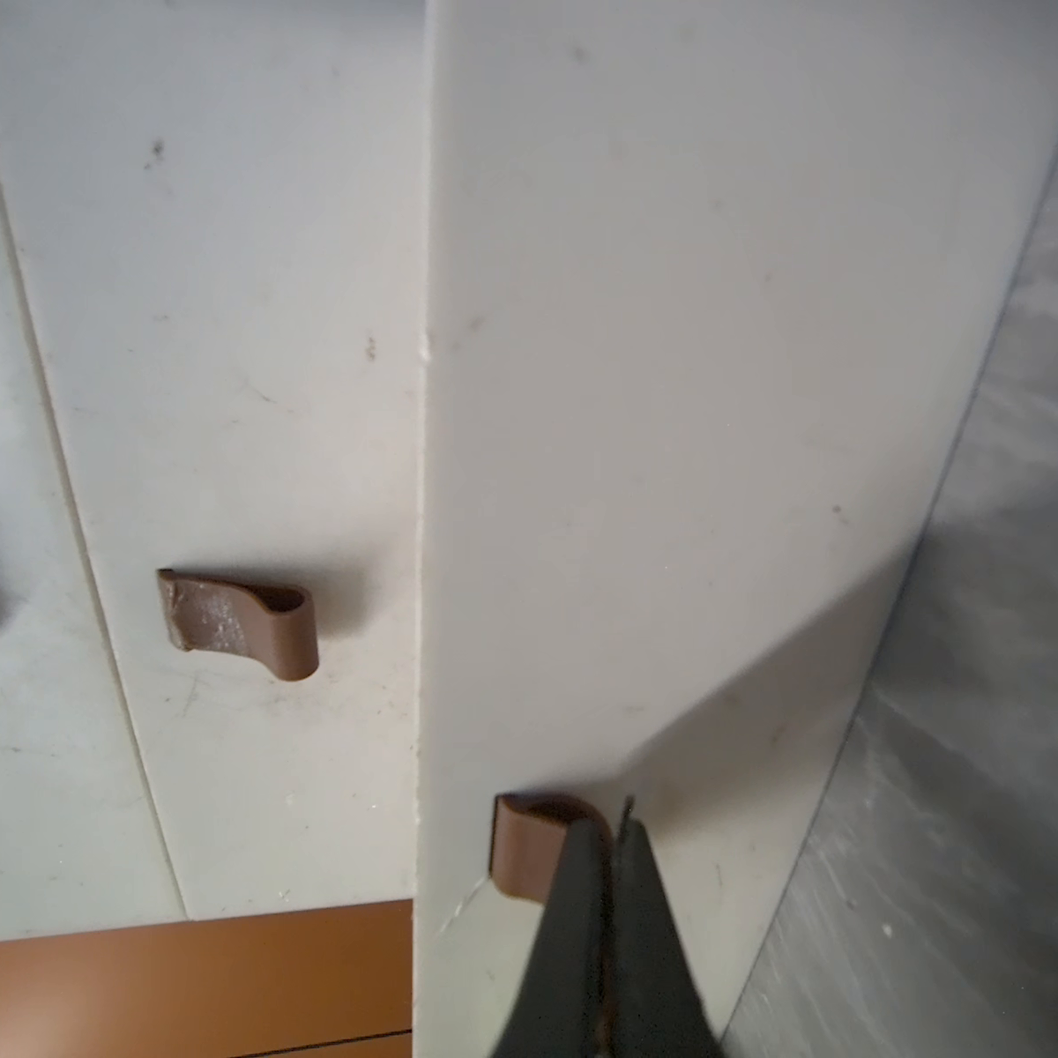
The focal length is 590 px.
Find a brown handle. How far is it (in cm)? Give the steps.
Pixel: (255, 622)
Endpoints: (165, 616), (316, 636)
Size in pixels = √((316 − 165)² + (636 − 616)²) = 152 px
Physical size ≈ 3.7 cm
Distance = focal length × physical size / size in pixels = 590 × 3.7 / 152 = 14.4 cm
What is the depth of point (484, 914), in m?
0.110
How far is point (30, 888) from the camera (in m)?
0.176
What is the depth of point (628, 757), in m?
0.100
